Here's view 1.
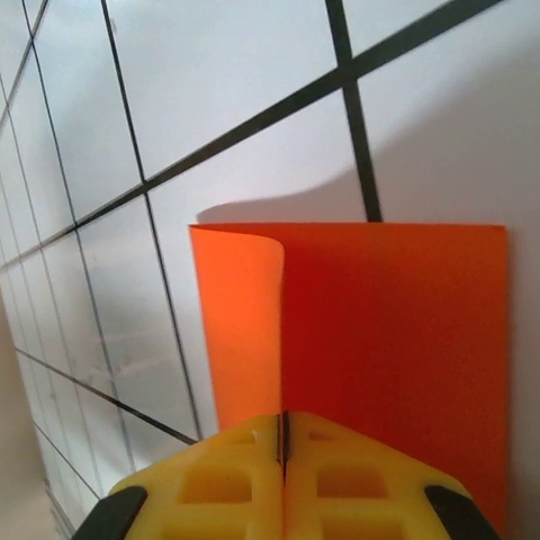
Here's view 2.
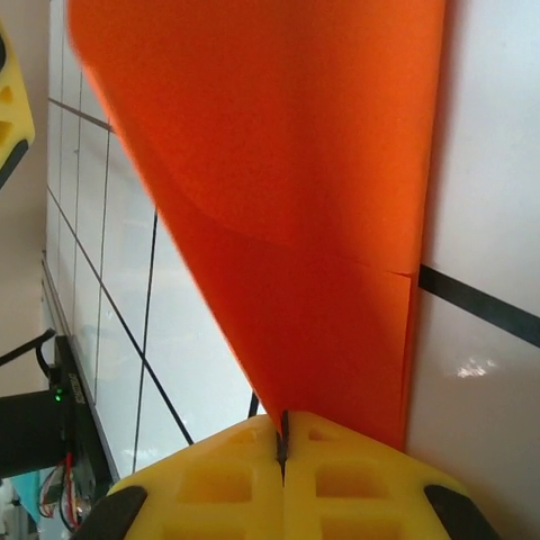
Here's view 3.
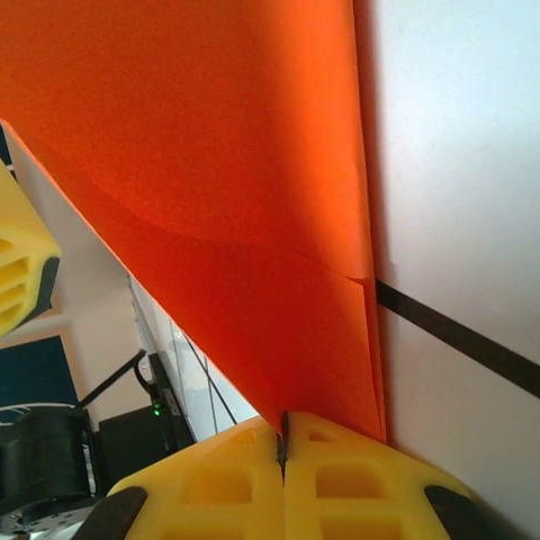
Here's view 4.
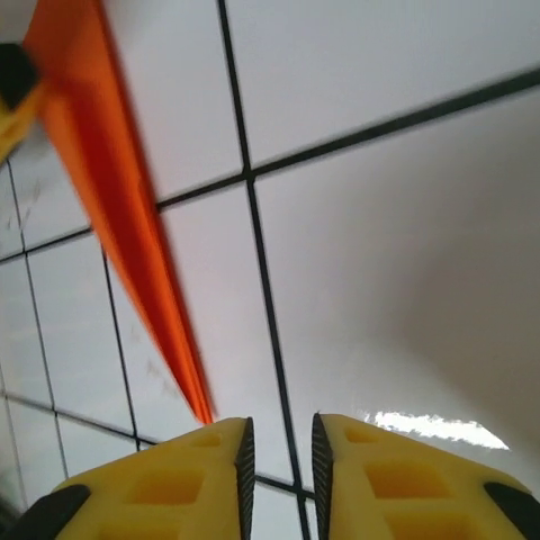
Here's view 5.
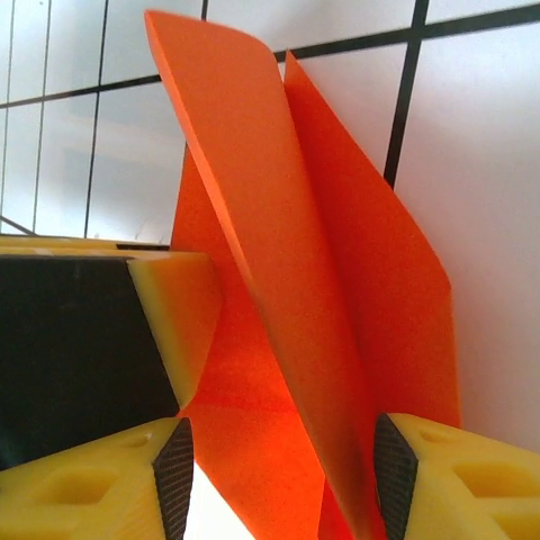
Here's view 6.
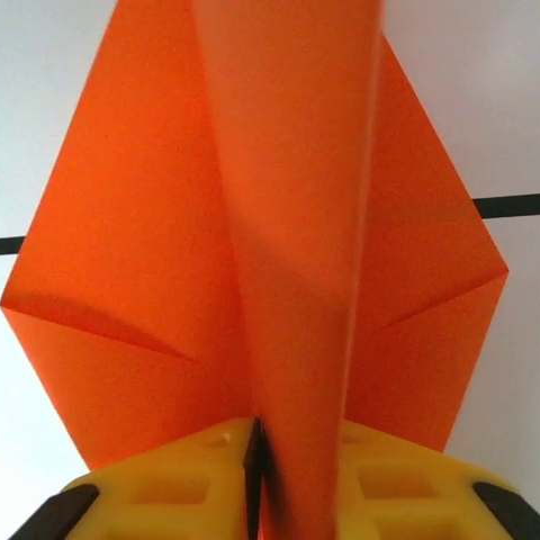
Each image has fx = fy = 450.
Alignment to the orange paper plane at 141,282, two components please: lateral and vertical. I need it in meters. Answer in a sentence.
Move the gripper 0.030 m left and 0.030 m up.
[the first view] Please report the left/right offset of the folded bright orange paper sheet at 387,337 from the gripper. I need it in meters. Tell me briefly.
Looks like 0.019 m right.
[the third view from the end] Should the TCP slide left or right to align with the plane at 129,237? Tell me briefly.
My answer: left.
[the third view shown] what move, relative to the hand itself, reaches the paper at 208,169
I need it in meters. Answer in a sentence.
That's 0.014 m left, 0.054 m up and 0.010 m forward.
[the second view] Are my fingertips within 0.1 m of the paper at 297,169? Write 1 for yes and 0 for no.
1
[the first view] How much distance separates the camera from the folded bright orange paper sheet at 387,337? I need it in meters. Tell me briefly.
Around 0.084 m.
